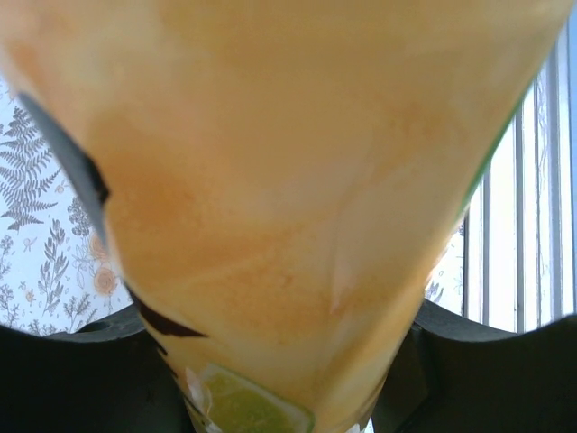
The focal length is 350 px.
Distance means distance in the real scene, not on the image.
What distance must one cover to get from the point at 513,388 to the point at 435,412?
0.082 feet

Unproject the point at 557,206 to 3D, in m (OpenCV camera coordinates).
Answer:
(0.254, -0.010, 0.326)

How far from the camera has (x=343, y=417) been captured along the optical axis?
8.1 centimetres

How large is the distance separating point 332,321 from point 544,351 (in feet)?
0.100

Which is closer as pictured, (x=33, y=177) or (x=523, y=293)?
(x=523, y=293)

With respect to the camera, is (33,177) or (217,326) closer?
(217,326)

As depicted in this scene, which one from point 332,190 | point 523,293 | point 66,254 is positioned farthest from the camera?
point 66,254

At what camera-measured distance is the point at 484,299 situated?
32.7cm

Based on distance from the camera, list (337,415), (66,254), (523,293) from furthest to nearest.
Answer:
(66,254) → (523,293) → (337,415)

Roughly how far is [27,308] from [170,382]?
43.1 centimetres

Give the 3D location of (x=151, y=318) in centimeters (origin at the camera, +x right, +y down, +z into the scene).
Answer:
(-2.6, 2.0, 6.8)

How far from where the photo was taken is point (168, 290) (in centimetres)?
6.1

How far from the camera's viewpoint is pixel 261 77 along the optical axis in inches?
1.86

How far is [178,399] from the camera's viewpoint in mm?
83

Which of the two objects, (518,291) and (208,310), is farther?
(518,291)

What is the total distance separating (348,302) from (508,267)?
1.092 feet

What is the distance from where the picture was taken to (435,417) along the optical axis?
6.6cm

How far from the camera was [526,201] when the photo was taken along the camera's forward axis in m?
0.331

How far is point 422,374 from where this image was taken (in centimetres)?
6.9

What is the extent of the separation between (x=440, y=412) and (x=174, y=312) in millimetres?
52

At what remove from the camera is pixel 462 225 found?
33.8 centimetres

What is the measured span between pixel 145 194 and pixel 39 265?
0.449m

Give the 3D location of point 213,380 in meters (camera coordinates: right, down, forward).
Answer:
(-0.014, 0.033, 0.071)
